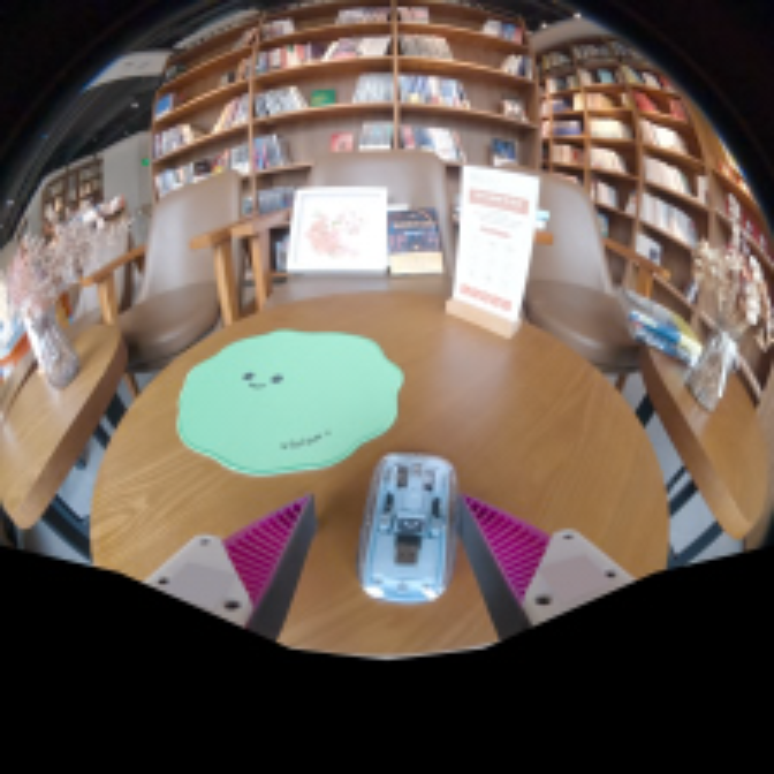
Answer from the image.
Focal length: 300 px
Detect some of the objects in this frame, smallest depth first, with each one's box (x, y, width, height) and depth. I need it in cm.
green mouse pad: [176, 332, 228, 145], 28.5 cm
brown chair: [83, 169, 159, 218], 71.7 cm
white framed picture: [287, 187, 100, 86], 81.6 cm
brown chair: [504, 166, 166, 211], 84.5 cm
stack of books: [252, 135, 38, 34], 130.8 cm
stack of books: [401, 124, 65, 38], 132.0 cm

